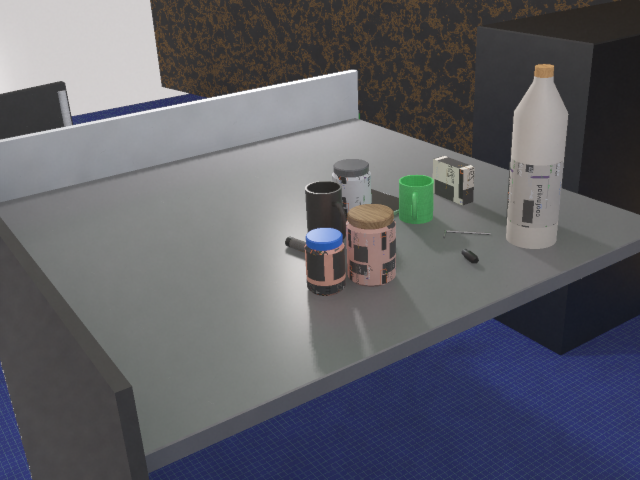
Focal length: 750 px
range the mug at (325, 206) to the jar at (325, 261) - 0.17 m
the mug at (325, 206) distance from lens - 1.32 m
estimated 3D distance, the spot at pixel (532, 201) to the spot at pixel (400, 228) - 0.26 m
estimated depth of the jar at (325, 261) - 1.17 m
viewer distance to the spot at pixel (514, 189) - 1.30 m
farther from camera (the spot at pixel (96, 293) vs the spot at pixel (134, 216)) - the spot at pixel (134, 216)
